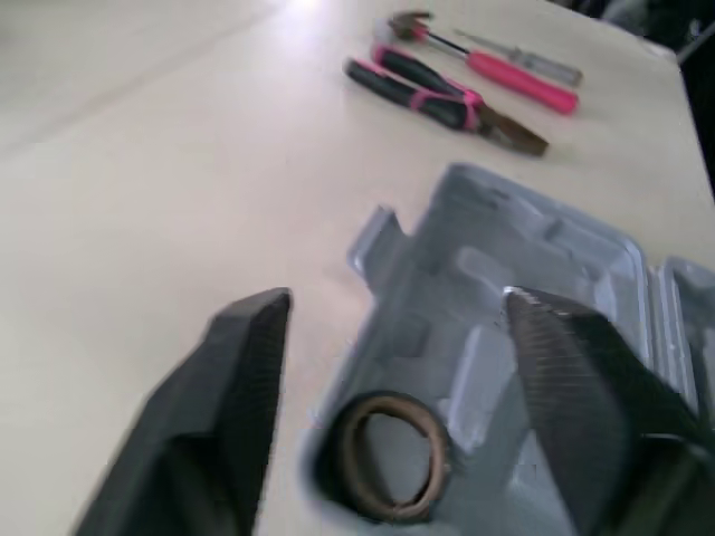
Question: What's the depth to the hammer near (518, 84)?
Answer: 37.2 cm

Question: What's the depth to the surface at (441, 357)?
Answer: 18.6 cm

Question: What's the depth to the surface at (329, 411)?
Answer: 14.7 cm

Question: What's the depth to the surface at (451, 450)?
Answer: 15.5 cm

